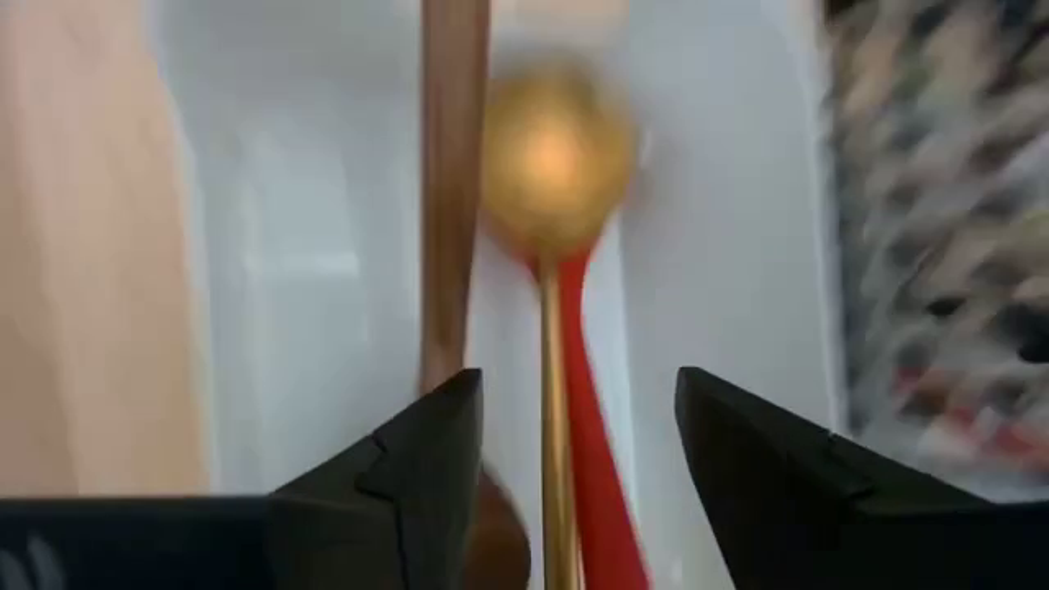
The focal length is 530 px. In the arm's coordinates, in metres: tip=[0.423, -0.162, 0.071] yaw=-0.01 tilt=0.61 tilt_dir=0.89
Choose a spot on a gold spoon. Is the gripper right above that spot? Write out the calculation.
Gold spoon: at (559, 128)
Spot straight below the gripper: (549, 387)
Gap right in the picture ≈ 0.009 m
Gap up in the picture ≈ 0.069 m
Picture right, in the arm's axes = (cos(yaw), sin(yaw)) = (cos(-0.01), sin(-0.01)) = (1.000, -0.010)
Picture up, in the arm's axes = (-sin(yaw), cos(yaw)) = (0.010, 1.000)
Move = gap right * picture right + gap up * picture up = 0.009 * (1.000, -0.010) + 0.069 * (0.010, 1.000) = (0.010, 0.069) m
New position = tip + move = (0.423, -0.162) + (0.010, 0.069) = (0.433, -0.093) m
Length of the move = sqrt(0.010^2 + 0.069^2) = 0.070 m
Lined up (within 0.02 m)? 0.070 >= 0.02, so no
